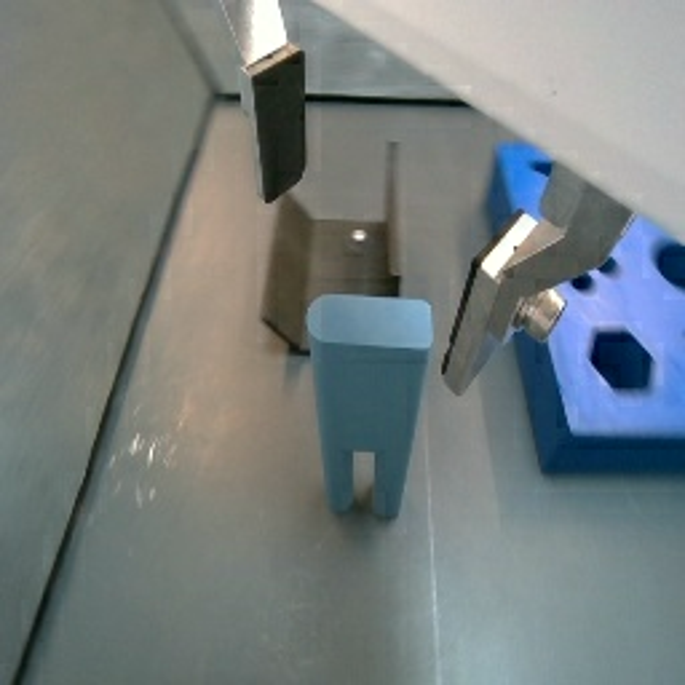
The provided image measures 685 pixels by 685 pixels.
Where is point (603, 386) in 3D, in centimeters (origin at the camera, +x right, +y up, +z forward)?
(17.7, -2.0, 27.3)

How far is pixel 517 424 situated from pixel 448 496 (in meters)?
0.073

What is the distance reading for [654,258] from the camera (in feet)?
1.068

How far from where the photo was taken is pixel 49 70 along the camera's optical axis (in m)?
0.380

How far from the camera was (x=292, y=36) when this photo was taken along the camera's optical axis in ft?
1.683

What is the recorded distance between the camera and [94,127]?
39.5 cm

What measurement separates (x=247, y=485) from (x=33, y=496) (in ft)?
0.459

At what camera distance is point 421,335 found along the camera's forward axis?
6.75 inches

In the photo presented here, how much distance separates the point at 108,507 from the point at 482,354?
0.287 meters

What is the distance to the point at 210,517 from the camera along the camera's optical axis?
293mm

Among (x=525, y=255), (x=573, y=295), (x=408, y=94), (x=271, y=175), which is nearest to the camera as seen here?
(x=525, y=255)

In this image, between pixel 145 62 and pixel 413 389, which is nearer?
pixel 413 389

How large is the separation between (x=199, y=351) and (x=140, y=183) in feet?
0.509

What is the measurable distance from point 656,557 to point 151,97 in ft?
1.793

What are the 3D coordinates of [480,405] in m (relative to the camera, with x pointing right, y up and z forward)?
(0.113, -0.035, 0.326)

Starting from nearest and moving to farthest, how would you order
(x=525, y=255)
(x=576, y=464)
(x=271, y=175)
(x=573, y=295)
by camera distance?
(x=525, y=255), (x=271, y=175), (x=576, y=464), (x=573, y=295)

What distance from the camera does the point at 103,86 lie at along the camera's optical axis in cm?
41.6

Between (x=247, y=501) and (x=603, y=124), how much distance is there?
0.915ft

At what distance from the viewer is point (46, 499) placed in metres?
0.280

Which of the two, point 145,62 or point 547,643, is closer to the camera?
point 547,643

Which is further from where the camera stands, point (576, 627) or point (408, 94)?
point (408, 94)

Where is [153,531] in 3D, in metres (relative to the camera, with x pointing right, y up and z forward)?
(-0.126, -0.097, 0.290)

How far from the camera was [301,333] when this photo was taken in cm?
35.3
